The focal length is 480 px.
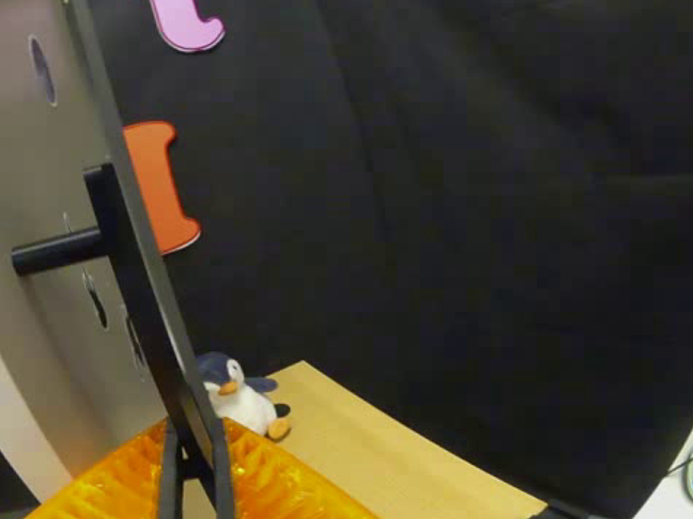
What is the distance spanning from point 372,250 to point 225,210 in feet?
1.176

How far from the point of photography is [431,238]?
1018 mm

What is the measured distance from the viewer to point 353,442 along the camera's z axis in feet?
2.450

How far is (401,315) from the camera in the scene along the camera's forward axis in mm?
1151

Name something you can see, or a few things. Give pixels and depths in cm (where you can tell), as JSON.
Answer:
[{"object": "black bar handle", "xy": [129, 266]}, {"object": "wooden tabletop", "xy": [406, 470], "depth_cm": 66.0}, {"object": "penguin plush", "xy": [245, 400], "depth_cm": 74.9}]

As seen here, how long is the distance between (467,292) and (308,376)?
390 mm

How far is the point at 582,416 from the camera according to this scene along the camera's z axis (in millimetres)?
903

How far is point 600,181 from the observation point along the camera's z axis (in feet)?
2.428

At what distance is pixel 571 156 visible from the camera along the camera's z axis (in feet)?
2.490

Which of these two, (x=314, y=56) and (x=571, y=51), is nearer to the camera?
(x=571, y=51)

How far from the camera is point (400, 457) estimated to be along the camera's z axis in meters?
0.693

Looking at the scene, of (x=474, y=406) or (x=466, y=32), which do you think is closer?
(x=466, y=32)

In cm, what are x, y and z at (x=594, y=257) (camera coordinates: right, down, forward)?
(46.5, 0.5, 79.6)

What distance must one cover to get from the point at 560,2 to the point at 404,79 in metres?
0.380

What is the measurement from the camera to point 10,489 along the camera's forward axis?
48.0 cm

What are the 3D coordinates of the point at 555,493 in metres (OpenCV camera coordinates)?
(0.589, 0.668, 0.994)

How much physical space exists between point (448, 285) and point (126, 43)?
0.857 meters

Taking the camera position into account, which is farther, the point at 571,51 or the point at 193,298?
the point at 193,298
